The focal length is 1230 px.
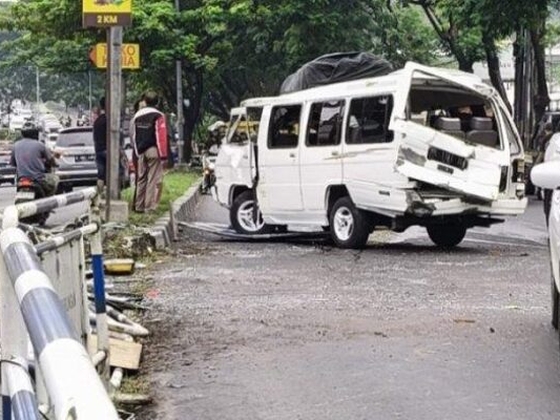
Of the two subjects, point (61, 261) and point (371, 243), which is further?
point (371, 243)

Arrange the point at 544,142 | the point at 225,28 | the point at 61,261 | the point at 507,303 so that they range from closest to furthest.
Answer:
the point at 61,261 → the point at 507,303 → the point at 544,142 → the point at 225,28

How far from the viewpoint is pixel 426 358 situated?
7.99 m

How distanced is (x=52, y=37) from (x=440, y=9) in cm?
1106

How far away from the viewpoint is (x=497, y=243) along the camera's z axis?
16.6m

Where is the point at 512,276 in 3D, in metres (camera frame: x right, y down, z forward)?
(2.34, 0.67, 12.44)

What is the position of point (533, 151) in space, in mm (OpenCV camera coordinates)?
(5891, -1357, 28695)

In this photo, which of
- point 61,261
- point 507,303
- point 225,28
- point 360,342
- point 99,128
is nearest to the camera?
point 61,261

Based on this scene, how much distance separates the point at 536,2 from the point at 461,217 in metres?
11.0

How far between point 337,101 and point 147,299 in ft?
18.3

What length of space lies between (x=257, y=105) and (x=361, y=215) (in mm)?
2574

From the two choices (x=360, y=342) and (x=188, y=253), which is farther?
(x=188, y=253)

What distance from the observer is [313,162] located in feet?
51.6

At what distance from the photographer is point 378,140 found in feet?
48.3

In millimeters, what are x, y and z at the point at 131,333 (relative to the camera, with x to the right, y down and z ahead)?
(-1041, 868, 8627)

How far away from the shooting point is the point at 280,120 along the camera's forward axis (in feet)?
53.5

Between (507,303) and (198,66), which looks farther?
(198,66)

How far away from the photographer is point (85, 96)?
257 ft

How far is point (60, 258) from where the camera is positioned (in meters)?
5.73

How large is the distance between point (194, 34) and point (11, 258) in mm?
34120

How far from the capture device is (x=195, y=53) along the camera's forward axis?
37.3m

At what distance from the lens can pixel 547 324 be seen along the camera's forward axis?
9.27 metres

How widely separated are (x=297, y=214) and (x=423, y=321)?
6.86 m
